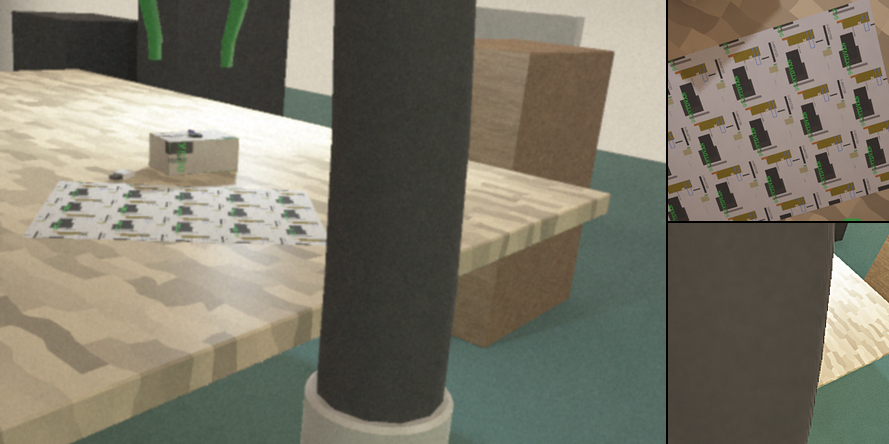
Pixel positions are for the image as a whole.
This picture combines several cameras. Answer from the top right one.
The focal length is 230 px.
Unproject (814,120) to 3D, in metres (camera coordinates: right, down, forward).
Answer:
(0.039, 0.011, 0.260)

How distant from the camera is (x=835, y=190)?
0.907ft

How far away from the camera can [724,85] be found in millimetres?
245

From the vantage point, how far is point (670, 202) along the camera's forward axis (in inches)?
10.39

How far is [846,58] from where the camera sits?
250mm

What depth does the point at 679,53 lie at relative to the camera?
23.6 centimetres

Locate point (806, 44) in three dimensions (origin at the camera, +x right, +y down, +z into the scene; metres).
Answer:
(0.029, -0.069, 0.244)

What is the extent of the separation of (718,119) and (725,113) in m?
0.010

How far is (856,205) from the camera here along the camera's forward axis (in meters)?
0.282

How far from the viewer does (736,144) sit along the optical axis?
0.258m

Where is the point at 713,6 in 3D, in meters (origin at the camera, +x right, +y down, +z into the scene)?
(-0.066, -0.106, 0.231)

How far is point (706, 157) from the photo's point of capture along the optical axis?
0.258m

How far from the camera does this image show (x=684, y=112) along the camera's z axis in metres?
0.247
